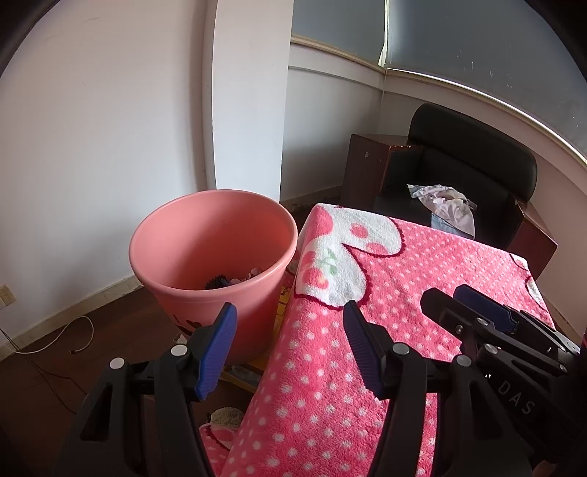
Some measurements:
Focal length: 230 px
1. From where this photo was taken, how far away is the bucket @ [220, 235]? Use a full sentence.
The bucket @ [220, 235] lies at roughly 41.6 cm from the camera.
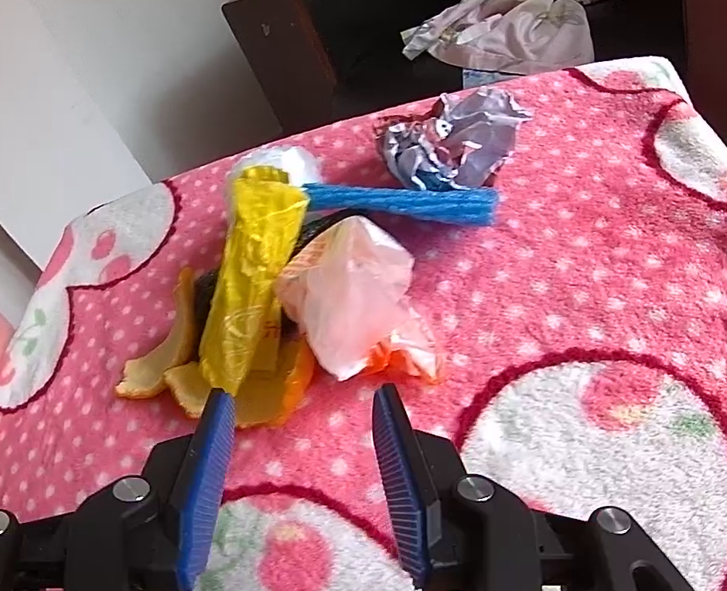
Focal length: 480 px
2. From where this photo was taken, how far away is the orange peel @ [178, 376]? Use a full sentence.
The orange peel @ [178, 376] lies at roughly 21.1 cm from the camera.
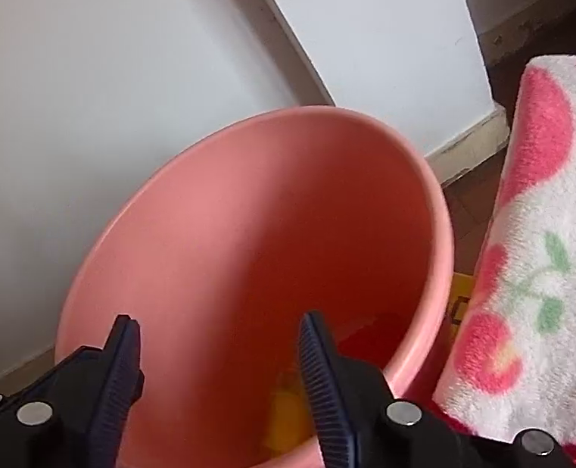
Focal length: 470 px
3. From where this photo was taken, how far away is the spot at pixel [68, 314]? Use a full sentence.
The spot at pixel [68, 314] lies at roughly 26.2 cm from the camera.
